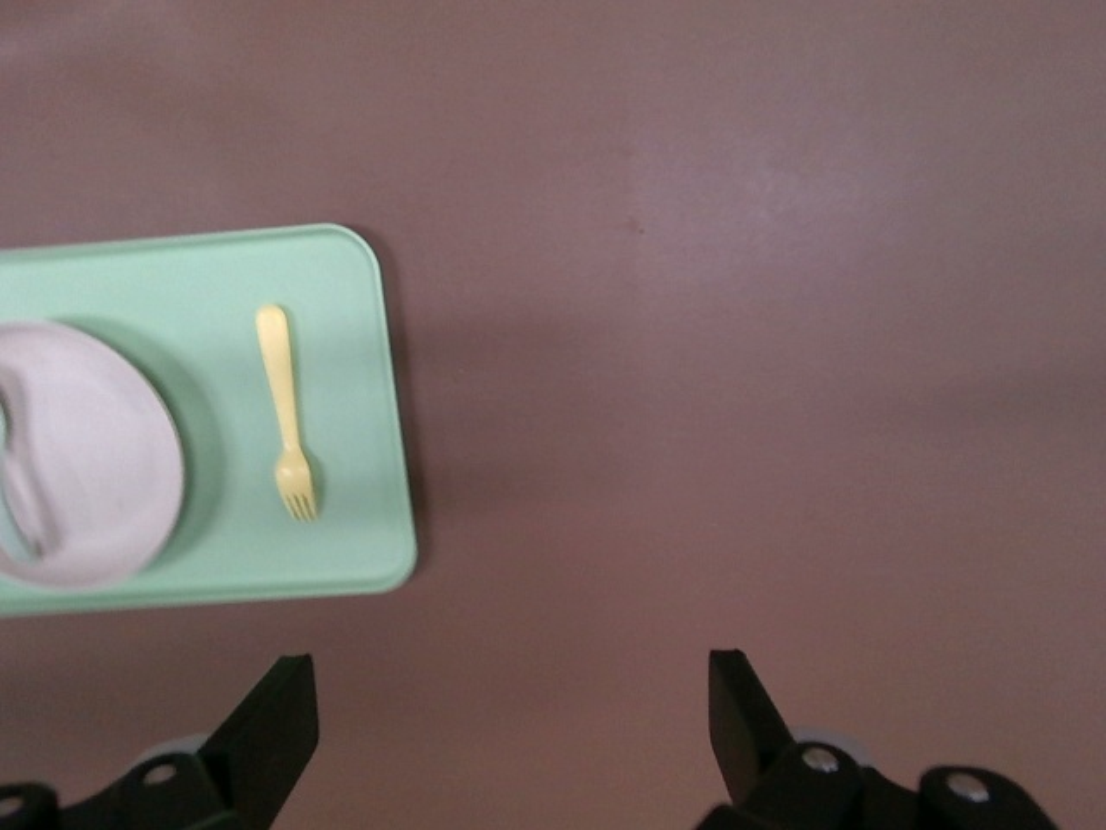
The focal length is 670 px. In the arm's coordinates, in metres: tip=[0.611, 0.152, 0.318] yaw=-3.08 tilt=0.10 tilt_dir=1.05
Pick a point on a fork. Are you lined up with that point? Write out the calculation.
Fork: pixel (294, 471)
Spot straight below the gripper: (562, 412)
Offset right in the picture ≈ -0.195 m
Offset up in the picture ≈ -0.041 m
Picture right, in the arm's axes = (cos(yaw), sin(yaw)) = (cos(-3.08), sin(-3.08)) = (-0.998, -0.062)
Picture up, in the arm's axes = (-sin(yaw), cos(yaw)) = (0.062, -0.998)
Move = offset right × picture right + offset up × picture up = -0.195 × (-0.998, -0.062) + (-0.041) × (0.062, -0.998) = (0.192, 0.053) m
Target = tip + move = (0.611, 0.152) + (0.192, 0.053) = (0.803, 0.205) m
Length of the move = √(0.192² + 0.053²) = 0.199 m
Lined up (within 0.02 m)? 0.199 ≥ 0.02, so no
